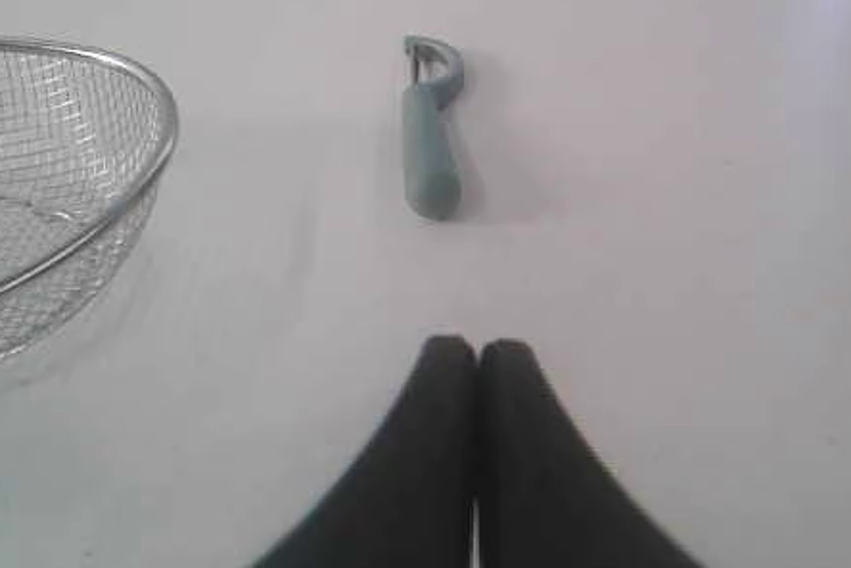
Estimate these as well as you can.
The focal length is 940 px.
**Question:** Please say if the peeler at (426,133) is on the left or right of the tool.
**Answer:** left

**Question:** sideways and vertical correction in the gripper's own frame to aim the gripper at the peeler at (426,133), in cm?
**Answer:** left: 1.9 cm / down: 6.6 cm

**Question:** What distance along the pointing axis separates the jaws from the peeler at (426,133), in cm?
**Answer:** 30.4 cm

